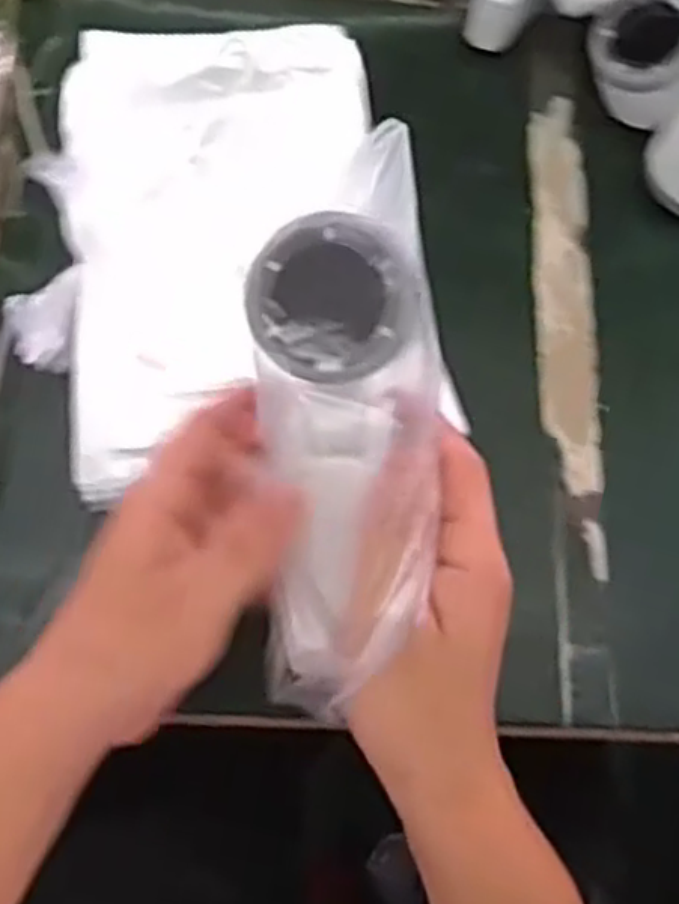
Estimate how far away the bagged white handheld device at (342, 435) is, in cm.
35.8
